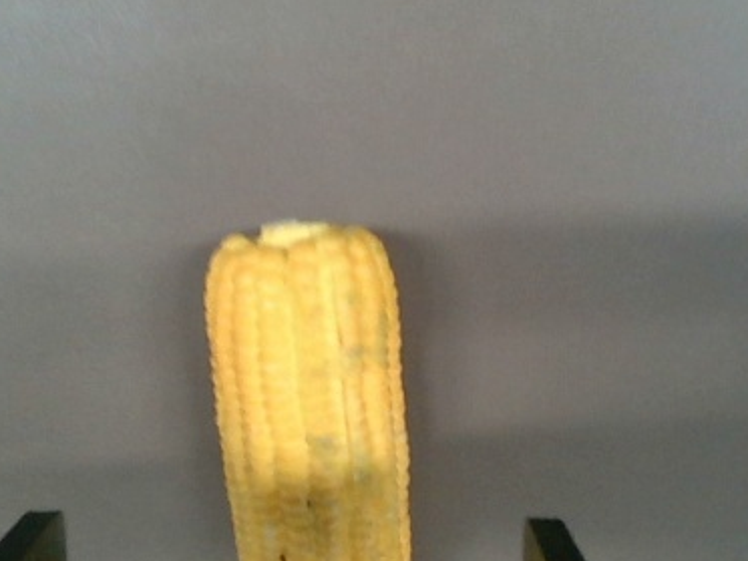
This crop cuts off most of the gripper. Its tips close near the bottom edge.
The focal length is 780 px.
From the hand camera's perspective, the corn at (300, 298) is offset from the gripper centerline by 1.8 in up.
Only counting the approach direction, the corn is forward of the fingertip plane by 1.2 in.
